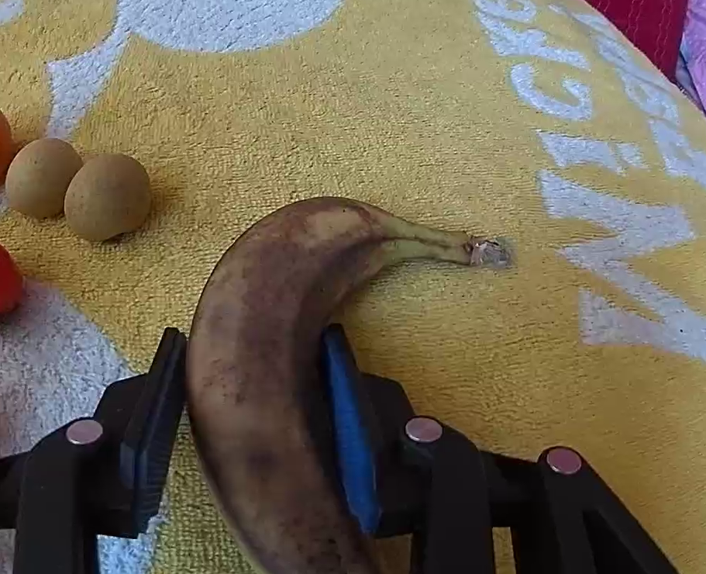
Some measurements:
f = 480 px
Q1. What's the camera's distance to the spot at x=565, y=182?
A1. 0.175 metres

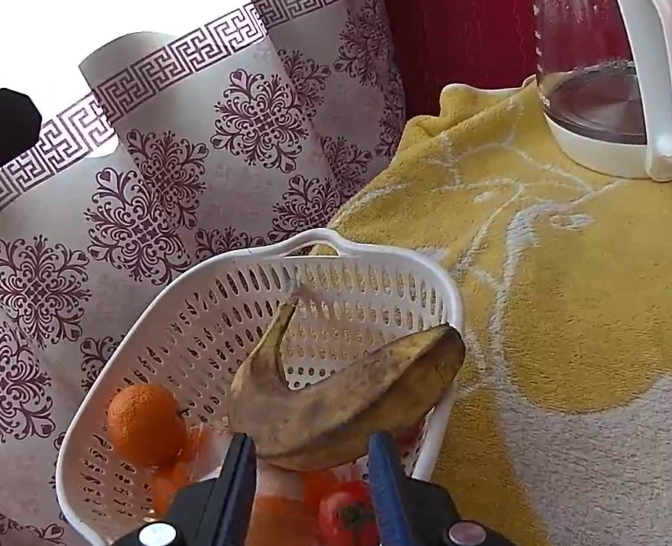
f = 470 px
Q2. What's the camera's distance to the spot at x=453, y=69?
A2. 0.807 metres

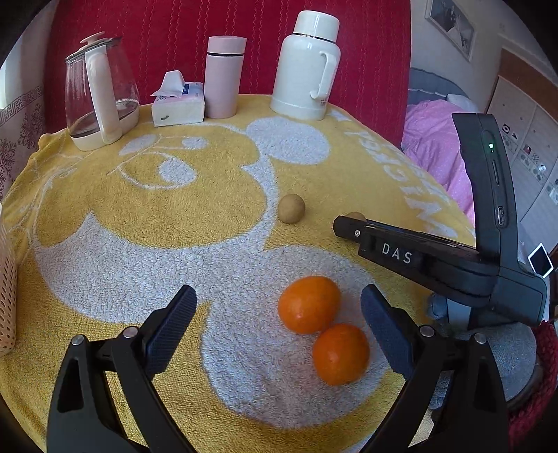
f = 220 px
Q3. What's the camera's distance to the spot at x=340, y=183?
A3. 0.259 metres

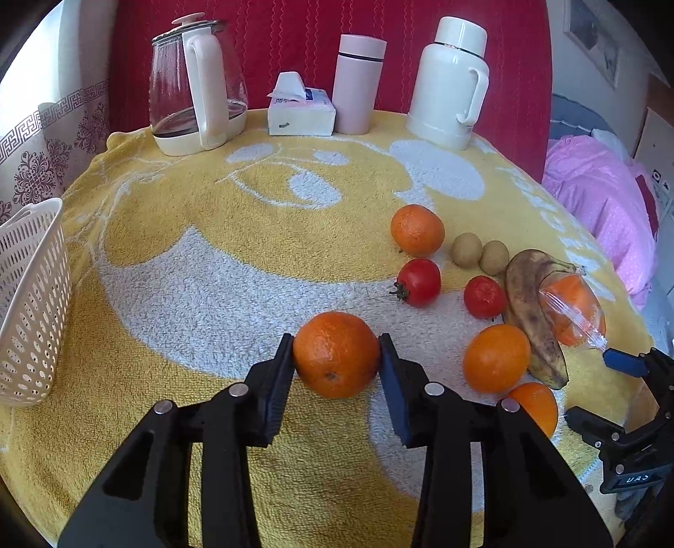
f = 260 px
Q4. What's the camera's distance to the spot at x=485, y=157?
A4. 0.372 metres

